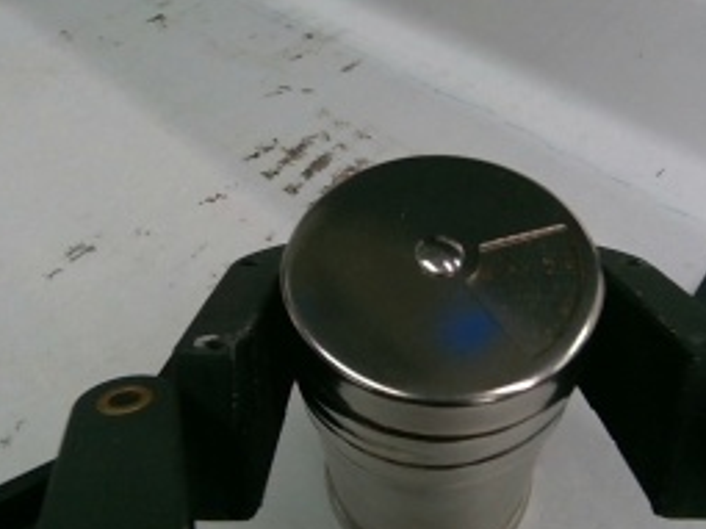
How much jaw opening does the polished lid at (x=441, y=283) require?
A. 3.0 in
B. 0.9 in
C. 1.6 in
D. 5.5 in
C. 1.6 in

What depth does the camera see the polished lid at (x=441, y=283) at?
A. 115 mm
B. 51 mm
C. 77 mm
C. 77 mm

